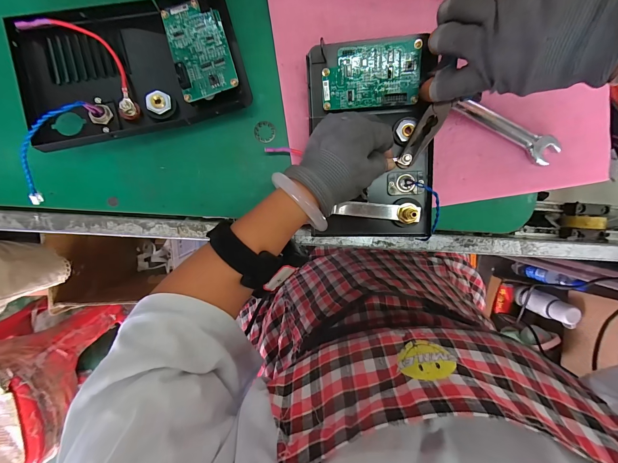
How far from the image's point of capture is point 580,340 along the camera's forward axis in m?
0.879

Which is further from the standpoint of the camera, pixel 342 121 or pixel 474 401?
pixel 342 121

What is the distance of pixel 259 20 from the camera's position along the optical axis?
0.948 ft

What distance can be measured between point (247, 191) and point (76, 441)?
24.3 cm

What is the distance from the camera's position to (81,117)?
0.867 feet

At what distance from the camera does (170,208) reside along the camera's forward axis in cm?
31.4

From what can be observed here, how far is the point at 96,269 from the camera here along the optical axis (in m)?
0.730

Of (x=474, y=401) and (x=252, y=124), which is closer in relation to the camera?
(x=474, y=401)

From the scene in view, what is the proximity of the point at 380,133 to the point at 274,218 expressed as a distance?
0.404 ft

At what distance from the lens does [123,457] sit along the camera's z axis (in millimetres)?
162

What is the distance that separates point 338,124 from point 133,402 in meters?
0.257

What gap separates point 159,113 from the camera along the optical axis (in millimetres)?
266

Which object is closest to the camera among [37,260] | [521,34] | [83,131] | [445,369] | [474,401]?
[474,401]

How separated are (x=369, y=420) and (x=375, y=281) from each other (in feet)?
0.643

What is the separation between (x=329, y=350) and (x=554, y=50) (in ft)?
0.886

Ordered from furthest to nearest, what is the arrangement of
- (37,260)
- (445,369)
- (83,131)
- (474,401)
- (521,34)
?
(37,260) > (83,131) > (521,34) > (445,369) > (474,401)

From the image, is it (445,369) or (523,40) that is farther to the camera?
(523,40)

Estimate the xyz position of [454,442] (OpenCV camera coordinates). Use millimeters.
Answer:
(94, 136, 177)

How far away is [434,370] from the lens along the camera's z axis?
0.555ft

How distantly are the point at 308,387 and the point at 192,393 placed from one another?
0.081 metres

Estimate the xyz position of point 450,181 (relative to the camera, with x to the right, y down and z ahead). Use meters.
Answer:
(0.168, -0.060, 0.326)

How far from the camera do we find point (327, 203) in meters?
0.239

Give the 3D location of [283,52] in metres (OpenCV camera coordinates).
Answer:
(-0.028, -0.192, 0.294)
